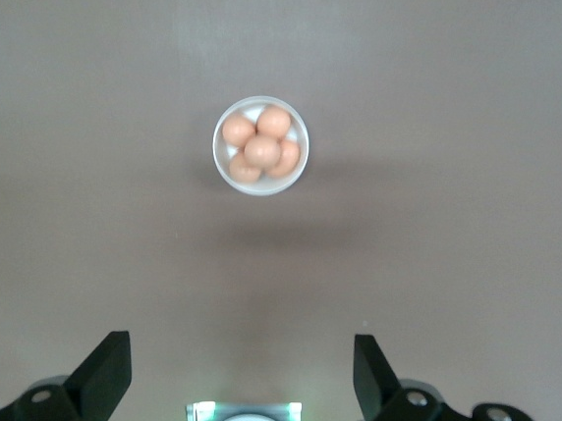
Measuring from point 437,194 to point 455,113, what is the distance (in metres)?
0.113

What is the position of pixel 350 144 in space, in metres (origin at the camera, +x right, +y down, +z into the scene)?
(0.094, -0.090, 0.518)

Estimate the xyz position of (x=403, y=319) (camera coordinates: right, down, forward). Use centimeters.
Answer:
(19.1, 17.0, 60.1)

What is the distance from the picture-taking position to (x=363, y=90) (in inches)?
19.53

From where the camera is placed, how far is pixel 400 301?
23.28 inches

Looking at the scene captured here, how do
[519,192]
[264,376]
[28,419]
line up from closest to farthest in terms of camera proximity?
[28,419] → [519,192] → [264,376]

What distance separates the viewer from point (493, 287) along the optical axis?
1.921 feet

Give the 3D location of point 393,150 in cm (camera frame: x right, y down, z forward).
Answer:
(15.3, -8.2, 52.1)

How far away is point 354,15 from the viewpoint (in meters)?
0.468

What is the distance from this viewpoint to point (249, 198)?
0.539 meters

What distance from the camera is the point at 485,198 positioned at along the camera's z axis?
1.783 feet

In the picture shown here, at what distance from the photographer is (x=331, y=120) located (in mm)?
507

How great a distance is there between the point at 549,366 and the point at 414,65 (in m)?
0.533

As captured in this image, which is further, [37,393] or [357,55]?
[357,55]

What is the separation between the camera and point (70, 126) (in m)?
0.503

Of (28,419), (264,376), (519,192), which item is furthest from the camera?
(264,376)

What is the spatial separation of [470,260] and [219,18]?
48.9 cm

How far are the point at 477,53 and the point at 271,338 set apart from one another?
1.635 ft

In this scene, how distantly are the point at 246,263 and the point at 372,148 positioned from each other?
246 mm

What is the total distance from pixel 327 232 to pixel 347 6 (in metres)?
0.298

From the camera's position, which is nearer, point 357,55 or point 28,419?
point 28,419

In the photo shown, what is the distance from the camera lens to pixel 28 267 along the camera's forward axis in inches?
22.26

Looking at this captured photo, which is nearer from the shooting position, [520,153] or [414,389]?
[414,389]
